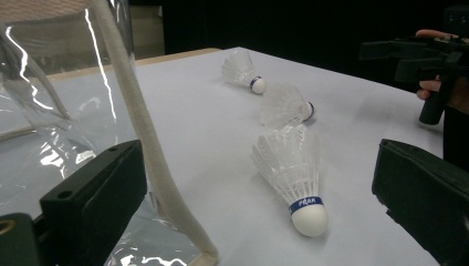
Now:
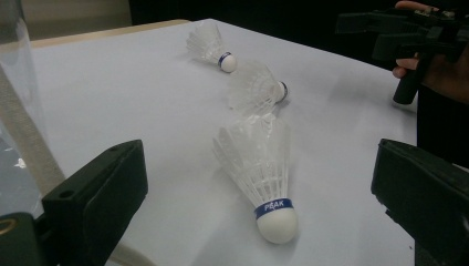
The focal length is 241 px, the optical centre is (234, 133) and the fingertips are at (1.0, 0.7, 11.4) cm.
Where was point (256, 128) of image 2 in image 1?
[290, 136]
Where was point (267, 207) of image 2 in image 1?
[301, 203]
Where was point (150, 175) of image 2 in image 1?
[196, 179]
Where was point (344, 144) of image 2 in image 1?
[370, 158]
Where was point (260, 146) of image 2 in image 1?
[294, 152]
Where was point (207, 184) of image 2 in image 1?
[245, 186]
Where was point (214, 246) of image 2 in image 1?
[254, 236]
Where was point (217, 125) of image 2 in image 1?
[252, 138]
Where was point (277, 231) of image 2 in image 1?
[309, 224]
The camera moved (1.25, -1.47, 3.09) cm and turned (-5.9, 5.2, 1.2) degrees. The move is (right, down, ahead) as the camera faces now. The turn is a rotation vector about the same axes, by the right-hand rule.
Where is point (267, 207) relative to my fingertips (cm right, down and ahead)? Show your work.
Same point in image 1: (301, 203)
Lens distortion: small
Corrected for the turn = (301, 203) rotated by (5.9, -5.2, -1.2) degrees = (278, 175)
Shift in y = 175 - 207 = -32 px
Pixels from centre = 175 - 133 = 42 px
Depth = (focal length · move down - pixels from centre · move ahead) / shift = (241 · (-1.47) - 42 · 3.09) / (-32) = (-354.27 - 129.78) / (-32) = -484.05 / (-32) = 15.1 cm
Right of the camera = (x - centre x) · depth / focal length = (267 - 234) · 15.1 / 241 = 2.1 cm
Down from the camera = (y - centre y) · depth / focal length = (207 - 133) · 15.1 / 241 = 4.6 cm
Offset = (right, down, depth) - fingertips = (2.1, 4.6, 15.1) - (1.0, 0.7, 11.4) = (1.1, 3.9, 3.7) cm
Is that point where the fingertips would close? no
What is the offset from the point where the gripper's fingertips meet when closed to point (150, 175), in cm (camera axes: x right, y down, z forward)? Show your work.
Same point in image 1: (196, 179)
Lens distortion: small
Corrected for the turn = (196, 179) rotated by (5.9, -5.2, -1.2) degrees = (175, 155)
Shift in x = 175 - 150 = 25 px
Pixels from centre = 175 - 234 = -59 px
Depth = (focal length · move right - pixels from centre · move ahead) / shift = (241 · 1.25 - (-59) · 3.09) / 25 = (301.25 - (-182.31)) / 25 = 483.56 / 25 = 19.3 cm
Right of the camera = (x - centre x) · depth / focal length = (150 - 234) · 19.3 / 241 = -6.7 cm
Down from the camera = (y - centre y) · depth / focal length = (175 - 133) · 19.3 / 241 = 3.4 cm
Offset = (right, down, depth) - fingertips = (-6.7, 3.4, 19.3) - (1.0, 0.7, 11.4) = (-7.7, 2.7, 7.9) cm
Is that point where the fingertips would close? no
